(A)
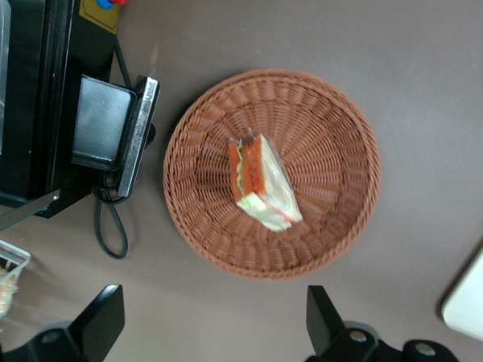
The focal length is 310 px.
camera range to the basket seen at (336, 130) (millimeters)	437
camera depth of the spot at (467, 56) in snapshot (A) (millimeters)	433
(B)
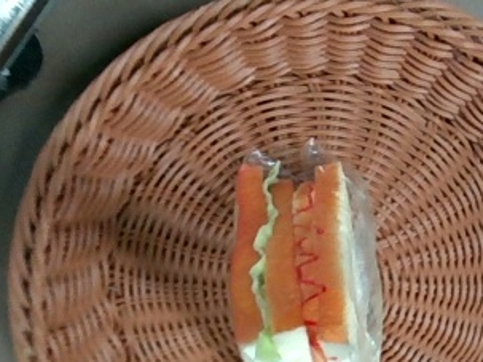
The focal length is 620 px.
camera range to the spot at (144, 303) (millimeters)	327
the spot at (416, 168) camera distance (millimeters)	318
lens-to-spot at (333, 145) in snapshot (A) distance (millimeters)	449
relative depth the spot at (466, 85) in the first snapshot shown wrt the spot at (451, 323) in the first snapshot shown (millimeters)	-84
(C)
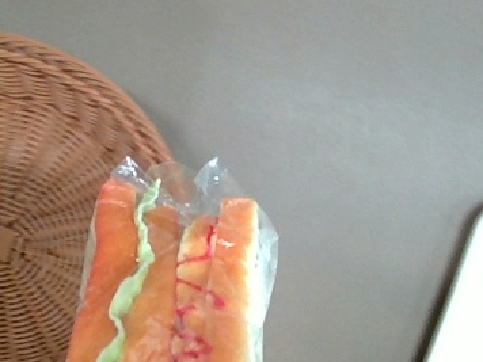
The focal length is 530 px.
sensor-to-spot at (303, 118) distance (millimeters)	427
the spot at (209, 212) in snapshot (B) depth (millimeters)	321
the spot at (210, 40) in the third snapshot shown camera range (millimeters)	410
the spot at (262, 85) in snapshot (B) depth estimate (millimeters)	320
